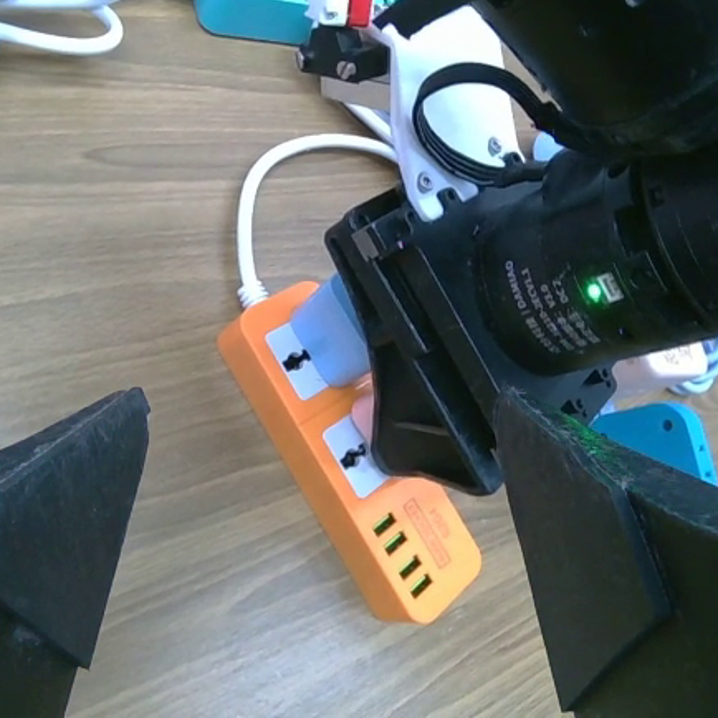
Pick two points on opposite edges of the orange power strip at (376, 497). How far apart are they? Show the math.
Real size ≈ 15.6 cm
Edges: (263, 302), (442, 609)
Size in pixels = √((442 - 263)² + (609 - 302)²) = 355 px
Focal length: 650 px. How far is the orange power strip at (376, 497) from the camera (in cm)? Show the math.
Depth = focal length · real size / size in pixels = 650 · 15.6 / 355 = 28.6 cm
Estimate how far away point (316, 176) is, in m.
0.36
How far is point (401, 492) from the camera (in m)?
0.29
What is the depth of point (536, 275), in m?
0.17
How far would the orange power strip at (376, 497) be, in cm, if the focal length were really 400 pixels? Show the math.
Depth = focal length · real size / size in pixels = 400 · 15.6 / 355 = 17.6 cm
